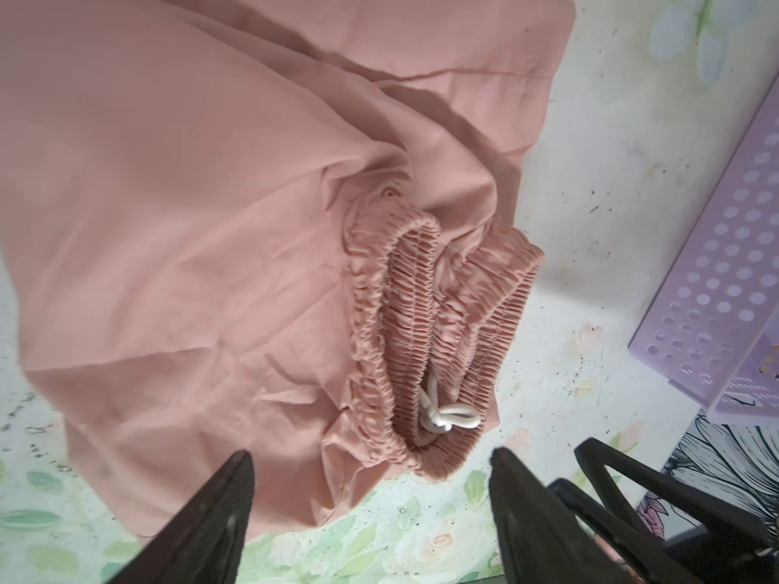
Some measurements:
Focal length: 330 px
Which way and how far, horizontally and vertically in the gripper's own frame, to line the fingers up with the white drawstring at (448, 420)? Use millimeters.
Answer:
Right by 44 mm; down by 64 mm
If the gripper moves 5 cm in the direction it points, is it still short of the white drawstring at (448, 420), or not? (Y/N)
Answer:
Y
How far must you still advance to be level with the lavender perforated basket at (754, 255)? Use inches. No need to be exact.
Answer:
7 in
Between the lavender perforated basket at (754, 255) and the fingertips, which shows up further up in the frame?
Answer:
The lavender perforated basket at (754, 255)
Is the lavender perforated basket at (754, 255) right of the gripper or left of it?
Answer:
Right
